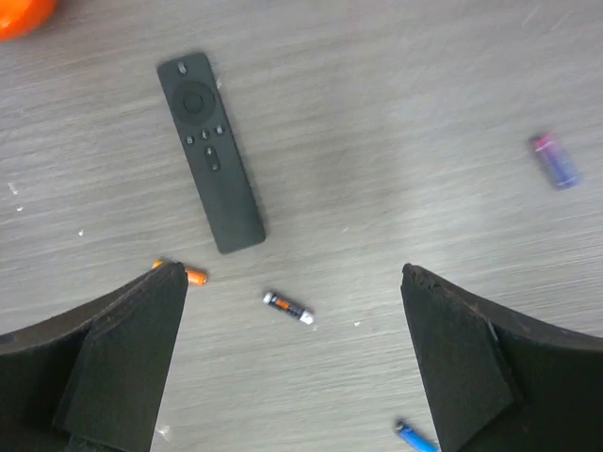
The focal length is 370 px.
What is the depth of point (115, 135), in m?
0.292
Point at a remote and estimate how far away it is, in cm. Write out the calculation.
Location: (187, 79)
Opposite edges: (180, 58), (244, 247)
Size in the image = √((244 - 180)² + (247 - 58)²) = 200 px
Real size ≈ 14.9 cm
Distance from the camera = focal length · real size / size in the image = 370 · 14.9 / 200 = 27.6 cm
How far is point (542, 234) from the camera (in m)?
0.281
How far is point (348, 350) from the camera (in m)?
0.305
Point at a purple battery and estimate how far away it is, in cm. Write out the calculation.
Location: (558, 164)
Opposite edges: (541, 135), (571, 186)
Size in the image = √((571 - 541)² + (186 - 135)²) = 59 px
Real size ≈ 4.3 cm
Distance from the camera = focal length · real size / size in the image = 370 · 4.3 / 59 = 27.0 cm
